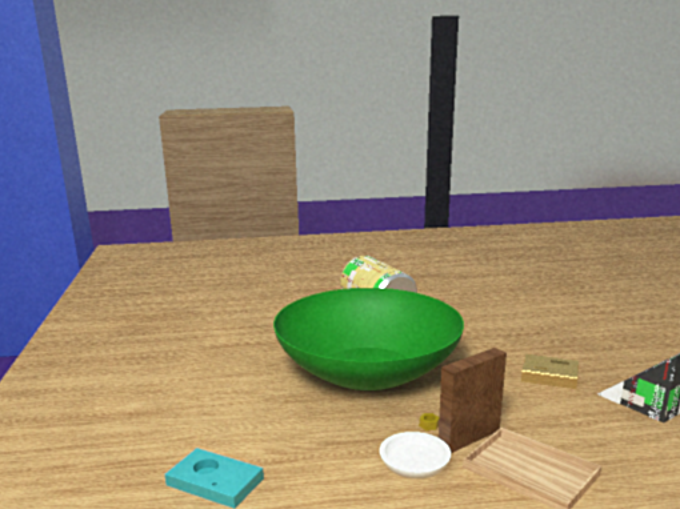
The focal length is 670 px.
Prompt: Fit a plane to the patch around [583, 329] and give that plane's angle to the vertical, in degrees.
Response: 90 degrees.

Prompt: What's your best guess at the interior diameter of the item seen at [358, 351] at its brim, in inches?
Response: 9 inches.

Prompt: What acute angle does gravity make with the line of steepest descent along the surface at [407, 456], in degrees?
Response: 90 degrees.

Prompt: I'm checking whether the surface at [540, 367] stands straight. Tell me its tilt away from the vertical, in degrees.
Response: 88 degrees.

